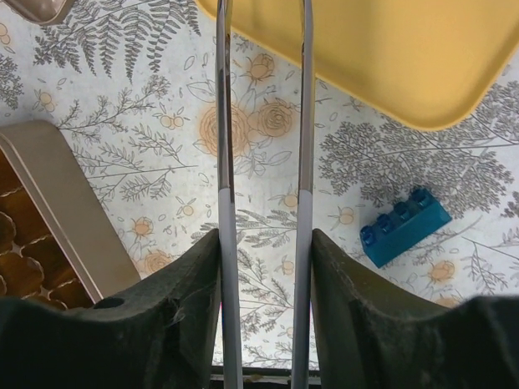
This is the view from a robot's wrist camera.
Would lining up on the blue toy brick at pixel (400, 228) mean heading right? yes
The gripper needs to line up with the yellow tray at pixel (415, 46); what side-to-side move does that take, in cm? right by 10cm
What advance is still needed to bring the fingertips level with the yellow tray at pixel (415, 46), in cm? 16cm
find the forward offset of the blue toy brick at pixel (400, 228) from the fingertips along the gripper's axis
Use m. 0.07m
